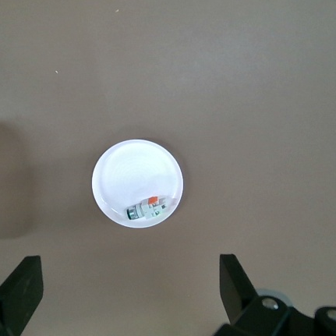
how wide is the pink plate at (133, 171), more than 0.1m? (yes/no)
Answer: Yes
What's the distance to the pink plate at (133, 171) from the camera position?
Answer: 24.3in
